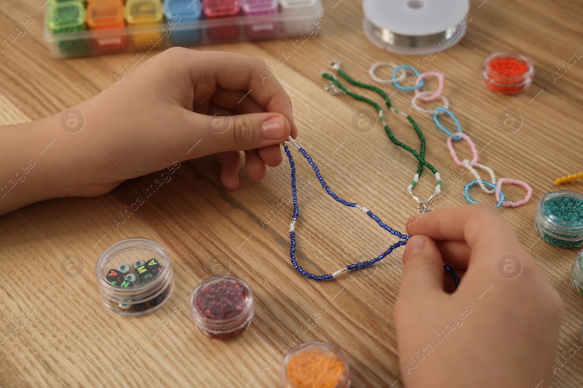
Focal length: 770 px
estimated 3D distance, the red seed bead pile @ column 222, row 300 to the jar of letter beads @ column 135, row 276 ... 5 cm
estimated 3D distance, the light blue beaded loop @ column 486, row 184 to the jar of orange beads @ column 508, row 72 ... 9 cm
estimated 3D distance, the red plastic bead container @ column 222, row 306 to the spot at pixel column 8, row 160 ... 13 cm
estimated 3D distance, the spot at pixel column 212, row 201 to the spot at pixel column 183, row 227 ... 2 cm
